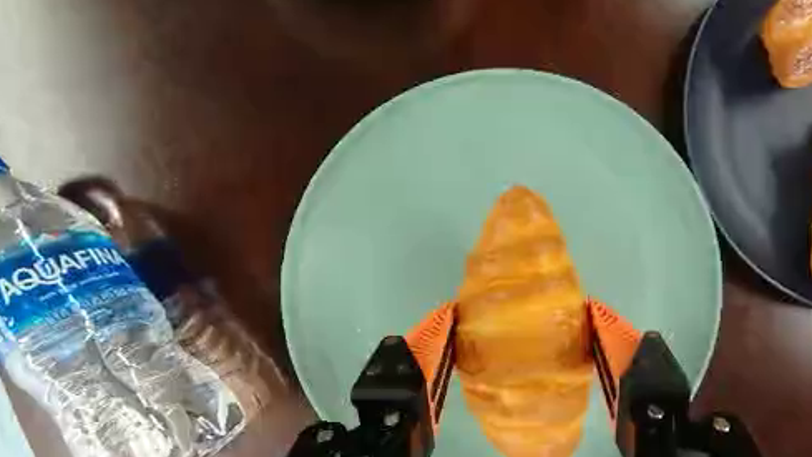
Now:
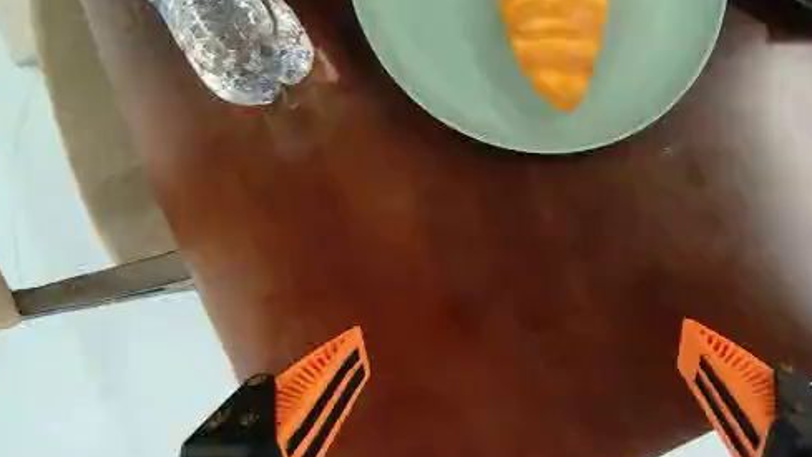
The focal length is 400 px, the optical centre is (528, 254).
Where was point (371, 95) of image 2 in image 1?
hidden
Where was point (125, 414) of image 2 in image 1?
out of view
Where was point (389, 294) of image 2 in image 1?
out of view
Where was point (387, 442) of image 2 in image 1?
out of view
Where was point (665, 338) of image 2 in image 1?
out of view
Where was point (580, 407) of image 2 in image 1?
out of view
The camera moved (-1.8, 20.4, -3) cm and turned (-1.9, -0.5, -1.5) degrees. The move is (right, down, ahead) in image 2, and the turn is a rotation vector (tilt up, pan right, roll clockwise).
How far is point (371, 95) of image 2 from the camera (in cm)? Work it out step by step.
In image 1: hidden, so can't triangulate
Depth by eye ≈ 27.0 cm
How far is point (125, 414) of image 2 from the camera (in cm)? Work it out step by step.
In image 1: out of view, so can't triangulate
Depth by eye ≈ 89.5 cm
